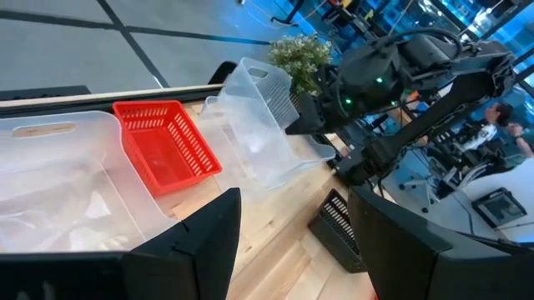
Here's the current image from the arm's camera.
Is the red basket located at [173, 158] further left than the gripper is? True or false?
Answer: True.
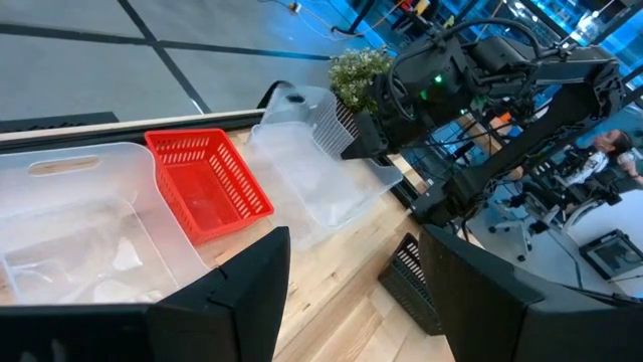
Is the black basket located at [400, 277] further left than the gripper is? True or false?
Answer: False.
